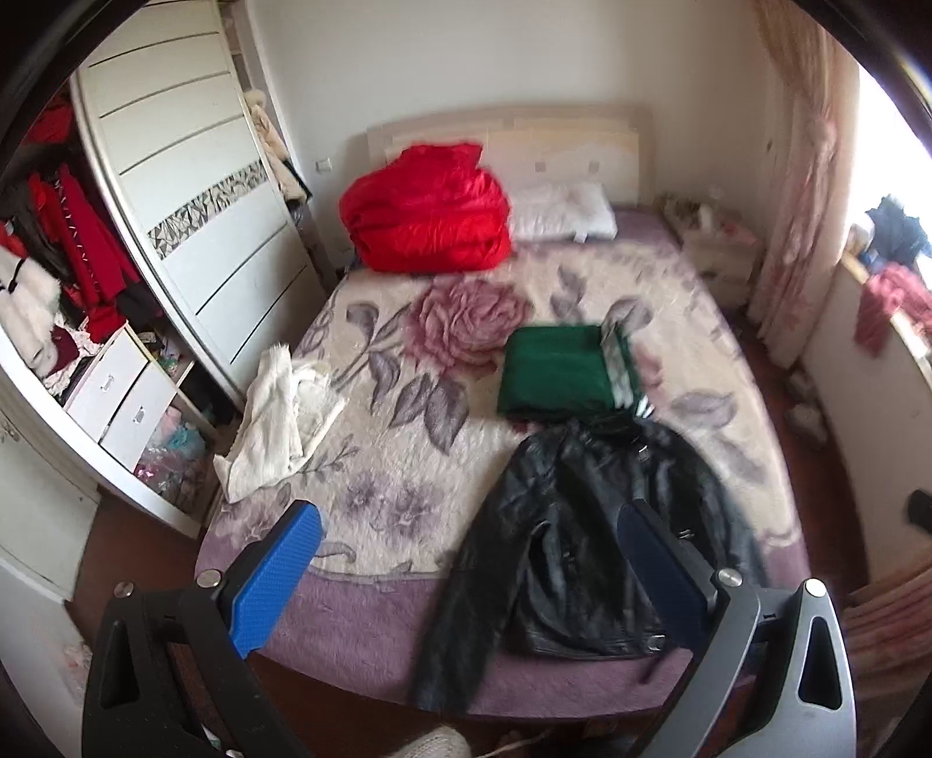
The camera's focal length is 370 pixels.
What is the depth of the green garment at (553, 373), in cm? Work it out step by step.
Physical size ~ 30.6 cm
Edge pixels: (502, 374), (636, 372)
Apparent size = sqrt((636 - 502)**2 + (374 - 372)**2) = 134 px
Depth = focal length * physical size / apparent size = 370 * 30.6 / 134 = 84.5 cm
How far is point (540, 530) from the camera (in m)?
0.626
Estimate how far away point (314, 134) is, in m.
1.409
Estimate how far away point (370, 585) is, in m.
0.625
